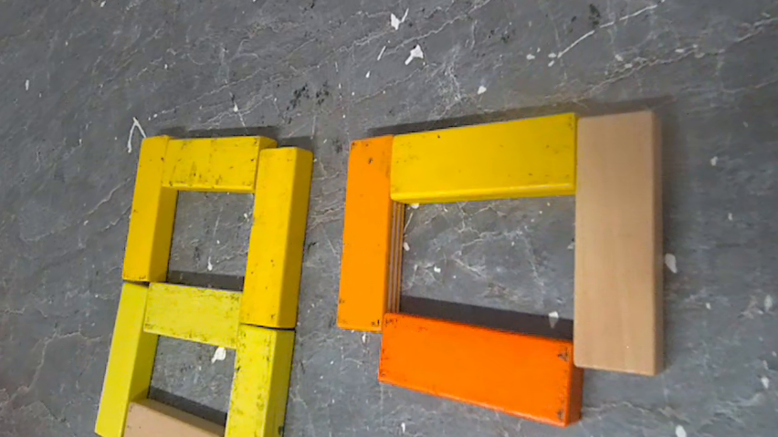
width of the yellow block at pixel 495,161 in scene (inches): 1.2
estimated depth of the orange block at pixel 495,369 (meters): 0.246
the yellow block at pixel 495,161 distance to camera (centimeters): 26.3
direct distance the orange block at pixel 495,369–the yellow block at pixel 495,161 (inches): 3.2
